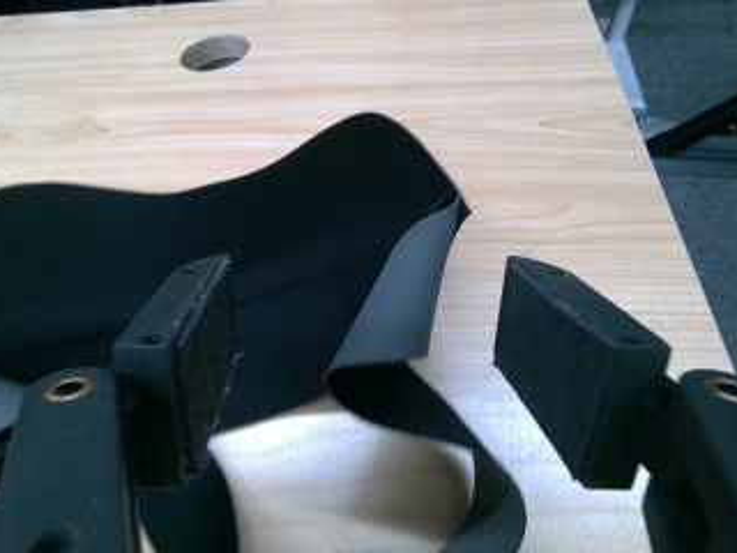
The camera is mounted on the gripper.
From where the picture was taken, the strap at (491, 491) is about 155 mm away.
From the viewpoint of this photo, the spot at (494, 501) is 153 mm away.
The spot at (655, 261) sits 211 mm from the camera.
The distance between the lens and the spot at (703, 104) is 1246 mm.
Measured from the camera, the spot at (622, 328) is 78 mm away.
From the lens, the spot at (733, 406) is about 65 mm away.
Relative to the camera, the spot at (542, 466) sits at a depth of 162 mm.
